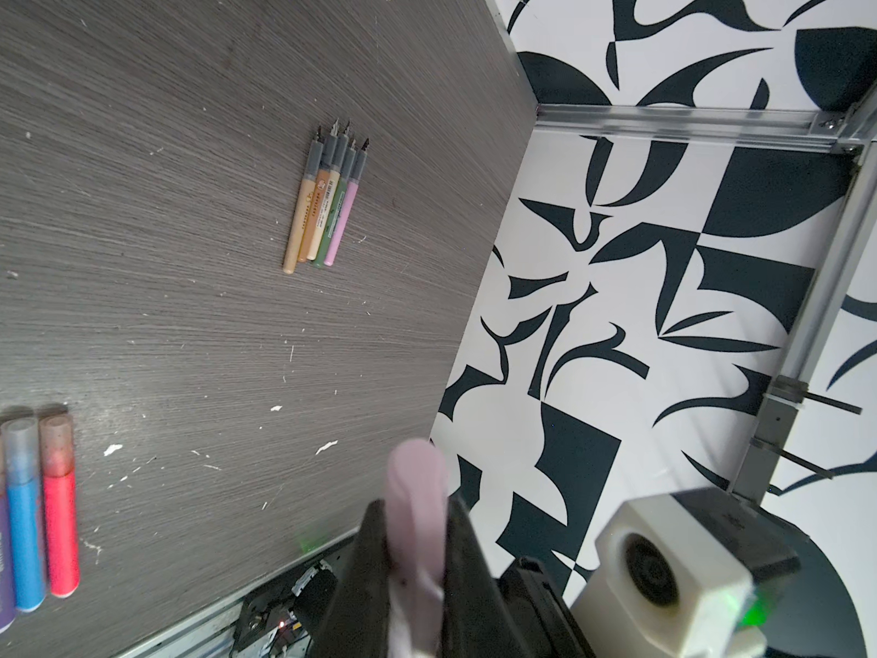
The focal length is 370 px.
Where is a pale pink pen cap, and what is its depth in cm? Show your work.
Pixel: (56, 428)
Opposite edges: (55, 415), (58, 476)
Apparent span = √((58 - 55)² + (476 - 415)²) = 61 px
Physical span ≈ 3.7 cm
Depth = focal length · physical span / apparent span = 370 · 3.7 / 61 = 22.4 cm
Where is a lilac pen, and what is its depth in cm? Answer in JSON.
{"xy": [360, 158], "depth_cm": 36.3}
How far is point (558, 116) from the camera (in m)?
0.679
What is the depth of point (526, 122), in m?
0.639
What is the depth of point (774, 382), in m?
0.488
